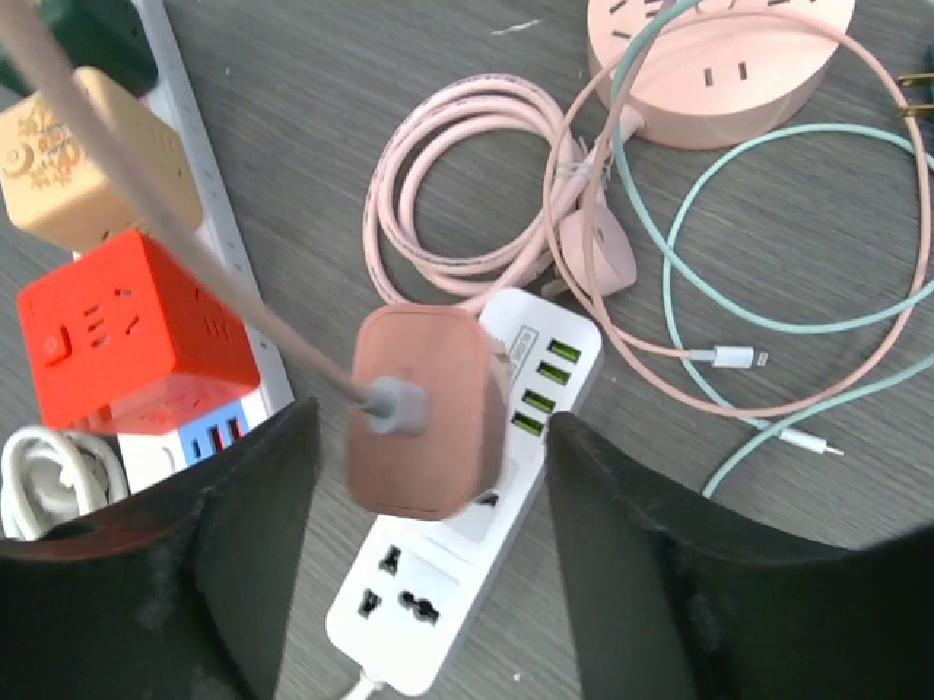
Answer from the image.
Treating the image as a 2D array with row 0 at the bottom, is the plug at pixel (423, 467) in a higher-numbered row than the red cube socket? no
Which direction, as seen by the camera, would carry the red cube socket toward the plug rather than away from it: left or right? right
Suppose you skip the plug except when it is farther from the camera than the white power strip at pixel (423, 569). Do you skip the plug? yes
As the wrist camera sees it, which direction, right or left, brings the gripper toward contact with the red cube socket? left
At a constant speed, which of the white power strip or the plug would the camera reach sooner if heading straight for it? the plug
